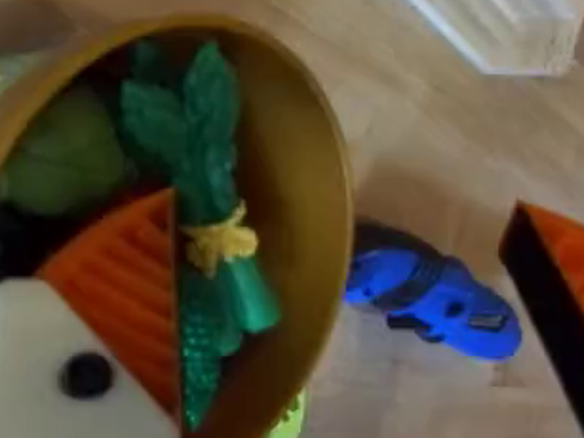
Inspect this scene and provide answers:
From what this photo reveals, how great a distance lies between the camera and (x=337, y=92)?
1.261 ft

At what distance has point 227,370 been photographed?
0.790 feet

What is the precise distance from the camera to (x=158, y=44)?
0.630 ft

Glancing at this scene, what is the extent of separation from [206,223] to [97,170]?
3.8 centimetres

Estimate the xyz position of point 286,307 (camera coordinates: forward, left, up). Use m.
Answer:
(0.246, 0.002, -0.031)

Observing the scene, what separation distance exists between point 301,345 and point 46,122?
11.6 cm

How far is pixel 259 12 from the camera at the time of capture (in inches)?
13.14

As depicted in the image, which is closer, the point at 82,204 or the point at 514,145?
the point at 82,204

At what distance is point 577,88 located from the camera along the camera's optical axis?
0.621m

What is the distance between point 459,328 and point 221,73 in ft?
0.995

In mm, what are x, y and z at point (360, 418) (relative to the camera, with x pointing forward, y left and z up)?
(439, -41, -123)

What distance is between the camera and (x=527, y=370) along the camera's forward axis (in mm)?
618

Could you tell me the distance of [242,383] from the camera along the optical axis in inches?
9.32

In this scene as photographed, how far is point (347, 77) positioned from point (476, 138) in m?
0.151

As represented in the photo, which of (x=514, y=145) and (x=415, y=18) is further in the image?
(x=514, y=145)

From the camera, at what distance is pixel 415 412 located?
48.8cm

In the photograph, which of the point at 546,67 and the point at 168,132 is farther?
the point at 546,67
